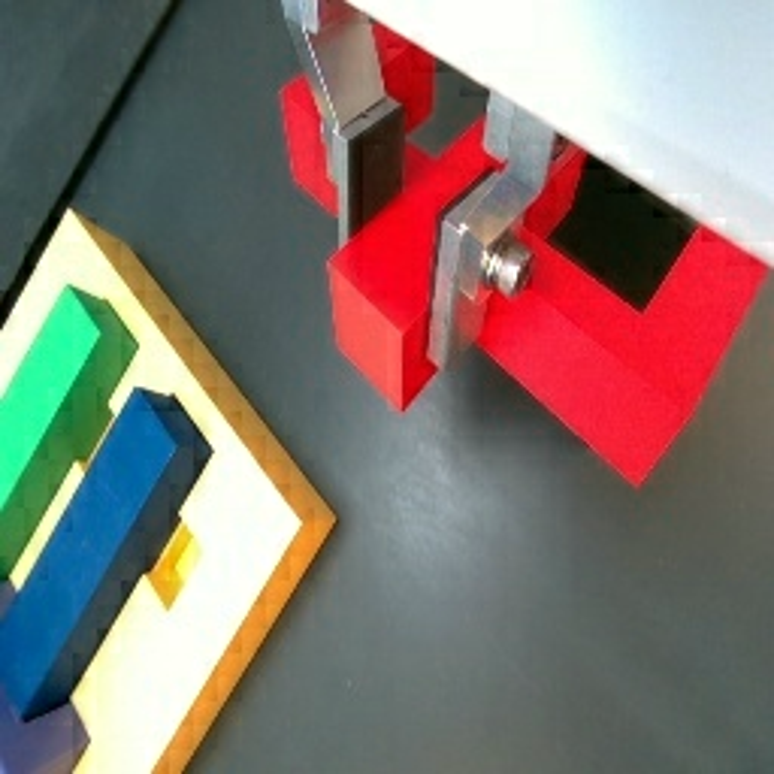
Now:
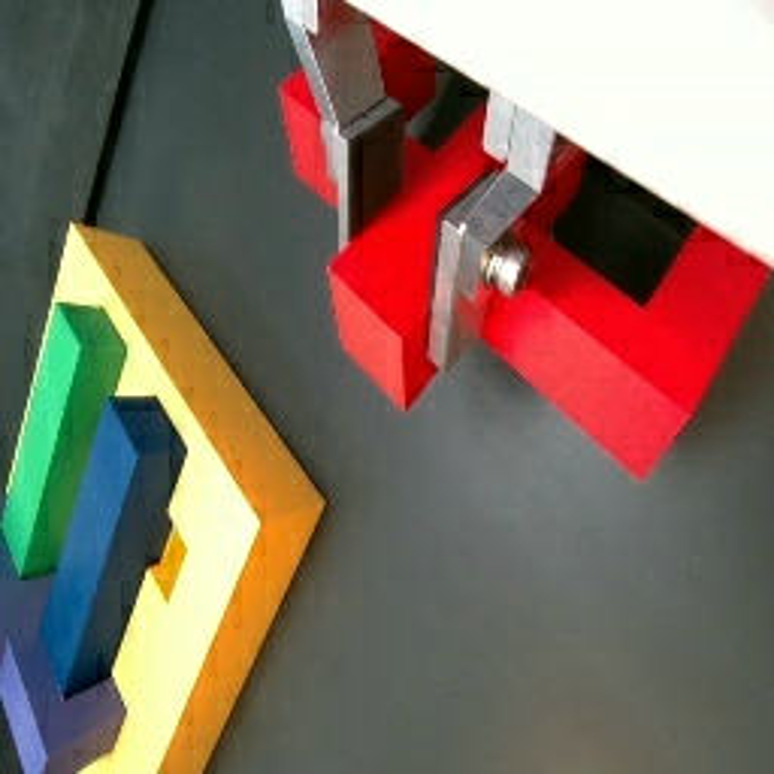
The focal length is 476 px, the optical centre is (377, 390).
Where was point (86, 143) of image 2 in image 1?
[71, 135]
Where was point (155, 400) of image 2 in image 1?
[173, 398]
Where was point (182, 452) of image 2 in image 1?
[207, 452]
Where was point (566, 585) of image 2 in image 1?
[562, 586]
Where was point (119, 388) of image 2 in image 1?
[123, 384]
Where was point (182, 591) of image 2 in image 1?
[191, 595]
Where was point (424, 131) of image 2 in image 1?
hidden
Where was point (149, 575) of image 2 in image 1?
[144, 582]
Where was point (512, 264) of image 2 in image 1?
moved
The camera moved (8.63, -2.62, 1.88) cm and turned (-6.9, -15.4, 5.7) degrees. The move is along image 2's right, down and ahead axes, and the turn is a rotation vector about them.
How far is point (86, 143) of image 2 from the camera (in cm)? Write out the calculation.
Same point in image 1: (71, 135)
Lens distortion: small, but non-square pixels can throw off triangulation
Estimated depth ≈ 38.5 cm
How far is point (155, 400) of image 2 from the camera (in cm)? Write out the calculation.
Same point in image 1: (173, 398)
Lens distortion: small
With the camera's turn undone = (173, 398) rotated by (6.9, 15.4, -5.7) degrees = (310, 355)
Shift in x = 310 - 155 = 155 px
Pixels from centre = 310 - 377 = -67 px
Depth = (focal length × move right - pixels from centre × move ahead) / shift = (476 × 8.63 - (-67) × 1.88) / 155 = (4107.88 - (-125.96)) / 155 = 4233.84 / 155 = 27.3 cm
